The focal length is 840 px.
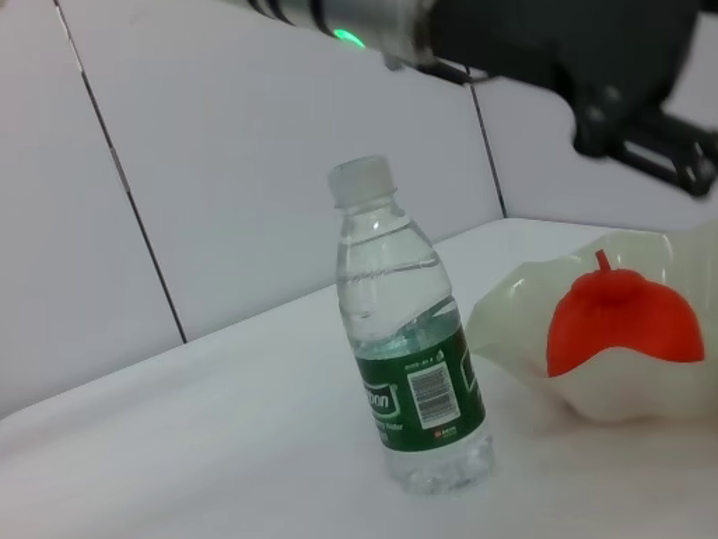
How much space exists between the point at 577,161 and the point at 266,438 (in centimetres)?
45.2

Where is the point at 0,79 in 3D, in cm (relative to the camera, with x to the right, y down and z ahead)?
(-33.9, -18.0, 81.2)

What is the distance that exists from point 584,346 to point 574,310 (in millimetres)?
24

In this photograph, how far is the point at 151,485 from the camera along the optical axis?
57.0 centimetres

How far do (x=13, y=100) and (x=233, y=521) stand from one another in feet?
1.708

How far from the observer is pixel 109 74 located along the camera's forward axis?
2.790ft

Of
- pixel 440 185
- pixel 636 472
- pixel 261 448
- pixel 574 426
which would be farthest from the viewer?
pixel 440 185

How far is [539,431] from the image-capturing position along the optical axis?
0.483m

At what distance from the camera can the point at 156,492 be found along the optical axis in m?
0.555

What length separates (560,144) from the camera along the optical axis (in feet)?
2.864

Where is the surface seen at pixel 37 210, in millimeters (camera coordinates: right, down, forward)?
(-316, -58, 841)

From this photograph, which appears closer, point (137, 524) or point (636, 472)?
point (636, 472)

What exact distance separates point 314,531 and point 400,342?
0.377ft

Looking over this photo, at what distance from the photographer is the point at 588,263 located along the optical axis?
0.584 metres

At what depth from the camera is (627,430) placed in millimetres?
456

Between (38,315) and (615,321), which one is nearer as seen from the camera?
(615,321)

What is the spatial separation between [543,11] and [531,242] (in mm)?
565

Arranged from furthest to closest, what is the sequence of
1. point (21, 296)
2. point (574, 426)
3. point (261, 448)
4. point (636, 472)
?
point (21, 296)
point (261, 448)
point (574, 426)
point (636, 472)

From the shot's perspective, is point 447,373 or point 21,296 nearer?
point 447,373

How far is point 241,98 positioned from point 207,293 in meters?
0.210

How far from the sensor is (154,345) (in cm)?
89.6

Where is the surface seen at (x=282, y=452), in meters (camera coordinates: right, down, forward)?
(-0.051, 0.121, 0.557)

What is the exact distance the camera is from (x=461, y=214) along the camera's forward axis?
1.003 meters
